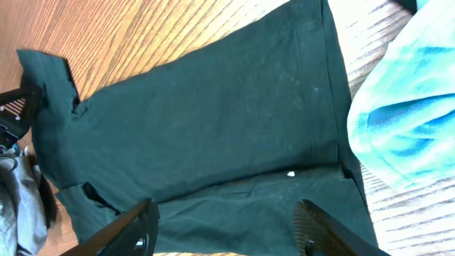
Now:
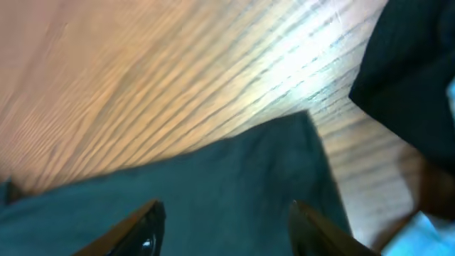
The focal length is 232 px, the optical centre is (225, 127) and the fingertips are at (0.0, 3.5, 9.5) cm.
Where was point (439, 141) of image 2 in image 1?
out of view
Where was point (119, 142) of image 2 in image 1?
[149, 48]
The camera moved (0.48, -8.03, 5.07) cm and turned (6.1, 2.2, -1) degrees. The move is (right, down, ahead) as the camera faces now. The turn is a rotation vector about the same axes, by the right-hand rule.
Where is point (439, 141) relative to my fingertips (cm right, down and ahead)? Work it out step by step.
In image 1: out of view, so can't triangulate
Depth ≈ 10.6 cm
Right of the camera = (x - centre x) * depth / focal length = (439 - 225) * 10.6 / 232 = 9.8 cm
Down from the camera = (y - centre y) * depth / focal length = (141 - 127) * 10.6 / 232 = 0.6 cm
From the fingertips = (right, down, depth) - fingertips = (9.8, 0.6, 10.6) - (0.0, 3.5, 9.5) = (9.8, -2.9, 1.1) cm
Would closing now pinch that exact spot? no
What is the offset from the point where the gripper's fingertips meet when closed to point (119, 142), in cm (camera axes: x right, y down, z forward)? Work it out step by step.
In image 1: (149, 48)
Lens distortion: small
With the camera's turn undone = (149, 48) rotated by (-6.1, -2.2, 1) degrees = (143, 73)
Parallax in y = 73 - 142 = -69 px
Pixels from centre = 73 - 127 = -54 px
Depth = (focal length * move down - pixels from centre * move ahead) / parallax = (232 * (-8.03) - (-54) * 5.07) / (-69) = (-1862.96 - (-273.78)) / (-69) = -1589.18 / (-69) = 23.0 cm
Right of the camera = (x - centre x) * depth / focal length = (119 - 225) * 23.0 / 232 = -10.5 cm
Down from the camera = (y - centre y) * depth / focal length = (142 - 127) * 23.0 / 232 = 1.5 cm
From the fingertips = (right, down, depth) - fingertips = (-10.5, 1.5, 23.0) - (0.0, 3.5, 9.5) = (-10.5, -2.0, 13.5) cm
Would closing now pinch that exact spot? no
